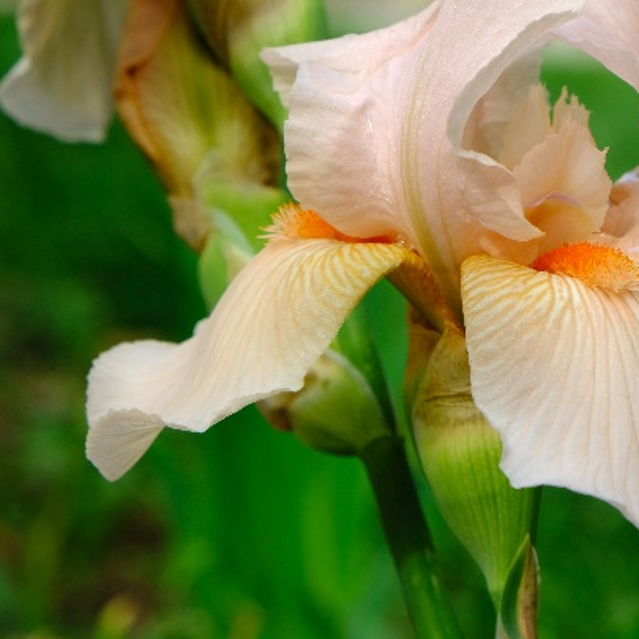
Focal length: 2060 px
Operator: Depth reading at the green bud sheath near 469,466? Tell me briefly.
Robot: Roughly 14.3 in from the viewpoint.
Operator: distance camera the upright standard petal near 428,103
Answer in a sentence.
Robot: I'd estimate 14.1 in.
Operator: what is distance between the upright standard petal near 428,103 and the iris bloom near 499,248
Tell me briefly.
Robot: About 1.2 in apart.
Operator: Give me the depth of the surface at 631,404. Tell me briefly.
Robot: About 13.3 in from the camera.
Operator: Range to the surface at 493,294? Answer in a sentence.
Robot: The camera is 13.8 in from the surface at 493,294.
Operator: How far away from the viewer does the iris bloom near 499,248 sit? Tell me briefly.
Robot: Roughly 14.6 in.
Operator: I'd like the distance from the camera to the surface at 606,440. Answer in a sentence.
Robot: It's 13.1 in away.
Operator: is the camera less than 30 in away from the surface at 388,205
Robot: Yes.
